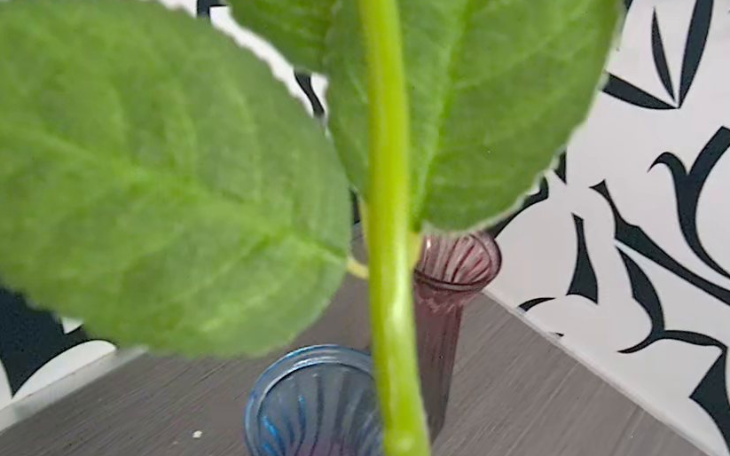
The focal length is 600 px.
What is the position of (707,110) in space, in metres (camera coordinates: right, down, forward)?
(0.353, -0.112, 0.595)

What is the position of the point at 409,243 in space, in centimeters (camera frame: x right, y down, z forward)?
(0.6, 0.2, 7.4)

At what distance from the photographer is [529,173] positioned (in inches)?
2.83

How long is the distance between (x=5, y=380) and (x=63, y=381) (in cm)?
4.7

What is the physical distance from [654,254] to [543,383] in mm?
192

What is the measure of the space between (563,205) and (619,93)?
5.73 inches

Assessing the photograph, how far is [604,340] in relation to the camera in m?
0.75

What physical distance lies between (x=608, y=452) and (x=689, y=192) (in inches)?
10.97

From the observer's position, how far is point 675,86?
0.61m

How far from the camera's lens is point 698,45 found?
58.3cm

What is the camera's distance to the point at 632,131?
0.65m

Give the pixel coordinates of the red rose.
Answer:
(383,164)

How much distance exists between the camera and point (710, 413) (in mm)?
686

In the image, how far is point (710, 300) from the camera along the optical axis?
648 mm

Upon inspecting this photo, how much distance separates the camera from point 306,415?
1.192ft
